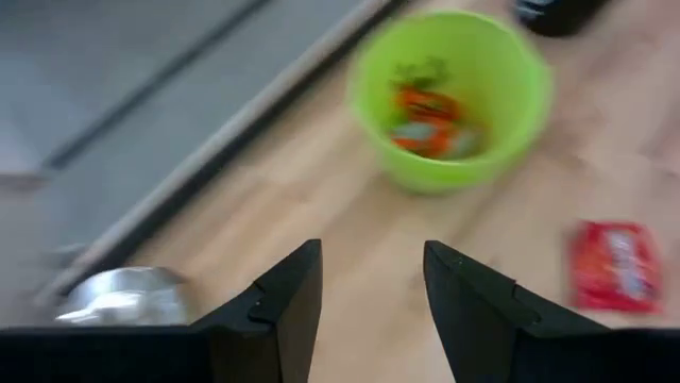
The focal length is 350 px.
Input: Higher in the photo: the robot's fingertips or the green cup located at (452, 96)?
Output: The green cup located at (452, 96).
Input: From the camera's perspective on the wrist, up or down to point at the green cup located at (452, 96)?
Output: Up.
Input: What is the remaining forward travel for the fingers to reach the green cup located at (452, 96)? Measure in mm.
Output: ~284 millimeters.
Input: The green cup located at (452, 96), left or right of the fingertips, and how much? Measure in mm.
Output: 105 millimeters right.
